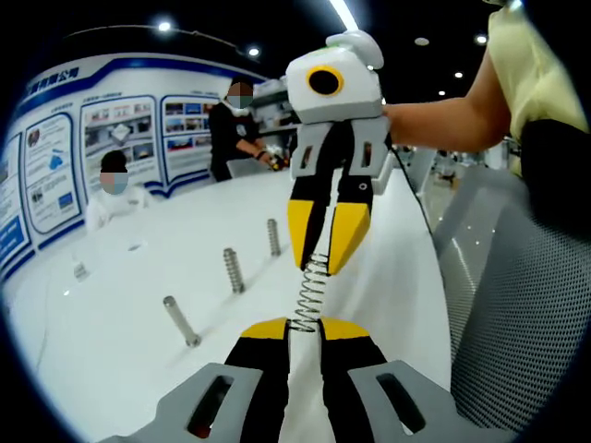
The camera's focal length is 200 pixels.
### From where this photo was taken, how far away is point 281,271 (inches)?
10.5 inches

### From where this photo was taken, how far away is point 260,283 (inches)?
9.6 inches

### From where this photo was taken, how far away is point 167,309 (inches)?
5.0 inches

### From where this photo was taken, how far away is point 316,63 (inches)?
4.1 inches

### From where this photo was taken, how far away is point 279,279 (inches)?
9.8 inches

